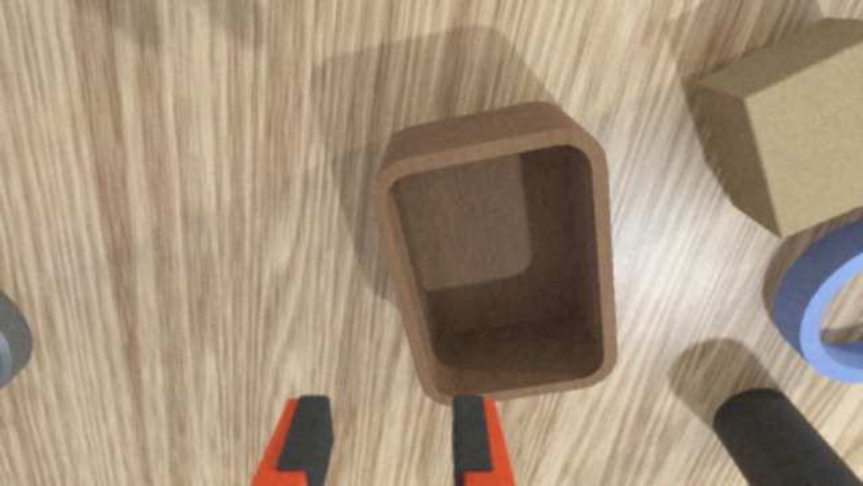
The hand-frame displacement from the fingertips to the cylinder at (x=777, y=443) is 20.8 centimetres to the right, 12.7 centimetres down and 10.6 centimetres forward.
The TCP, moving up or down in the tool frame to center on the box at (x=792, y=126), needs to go 5.4 centimetres up.
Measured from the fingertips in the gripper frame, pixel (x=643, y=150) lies 11.9 centimetres to the right, 3.1 centimetres up and 14.9 centimetres forward.
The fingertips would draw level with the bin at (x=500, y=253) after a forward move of 14.6 centimetres.
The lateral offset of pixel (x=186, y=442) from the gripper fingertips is 15.8 centimetres to the left.
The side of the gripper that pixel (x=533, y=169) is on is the right.
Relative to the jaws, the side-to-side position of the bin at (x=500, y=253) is 4.9 centimetres to the right.
